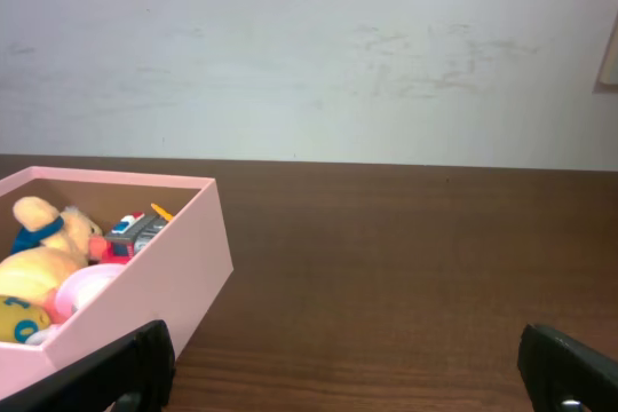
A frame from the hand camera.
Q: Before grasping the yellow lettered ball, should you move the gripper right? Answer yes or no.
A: No.
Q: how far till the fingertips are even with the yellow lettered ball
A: 118mm.
